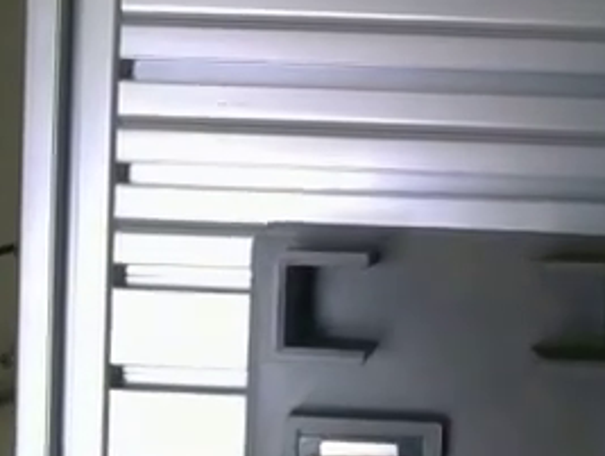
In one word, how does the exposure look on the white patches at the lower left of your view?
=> Overexposed
Depth estimate for the surface at column 535, row 78, please.
=> 0.34 meters
is the surface at column 592, row 141 closer than 0.8 meters to the camera
=> yes
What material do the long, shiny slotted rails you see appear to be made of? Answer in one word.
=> Metal
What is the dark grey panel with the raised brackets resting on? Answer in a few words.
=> The silvery slotted surface
